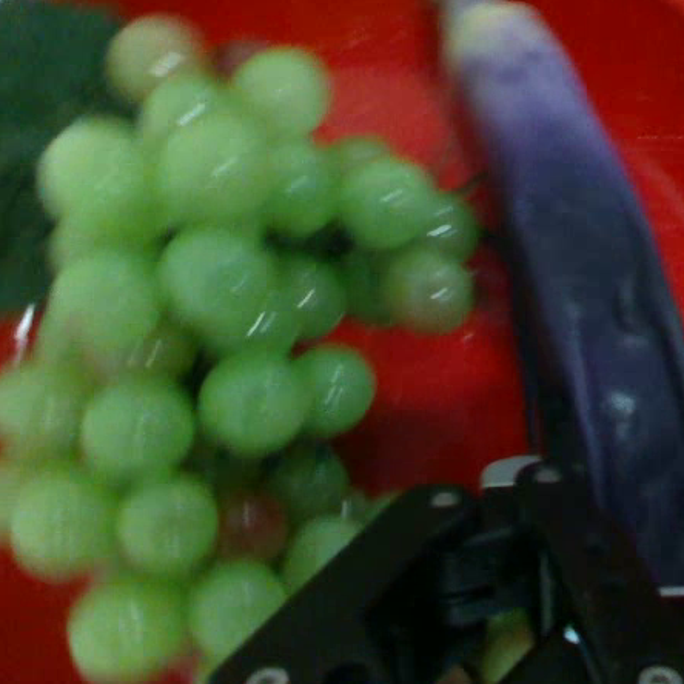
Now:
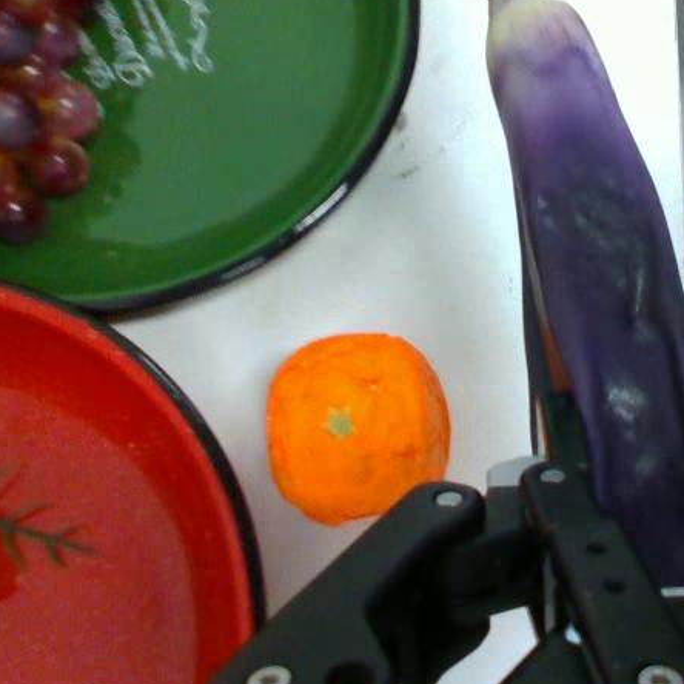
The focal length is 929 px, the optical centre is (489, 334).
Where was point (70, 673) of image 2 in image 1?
hidden
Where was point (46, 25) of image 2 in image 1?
out of view
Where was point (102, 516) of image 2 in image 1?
[659, 220]
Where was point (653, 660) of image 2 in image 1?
on the gripper
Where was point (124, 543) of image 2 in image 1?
[682, 259]
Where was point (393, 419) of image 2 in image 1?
out of view
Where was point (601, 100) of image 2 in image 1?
moved
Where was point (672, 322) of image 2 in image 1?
moved
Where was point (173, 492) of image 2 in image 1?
out of view
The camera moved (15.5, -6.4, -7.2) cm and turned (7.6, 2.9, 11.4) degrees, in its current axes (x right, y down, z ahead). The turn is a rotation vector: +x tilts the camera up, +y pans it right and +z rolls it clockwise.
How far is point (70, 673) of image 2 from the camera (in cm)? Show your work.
In image 1: hidden, so can't triangulate
Depth ≈ 29.9 cm
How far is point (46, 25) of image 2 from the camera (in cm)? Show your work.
In image 1: out of view, so can't triangulate
Depth ≈ 32.4 cm
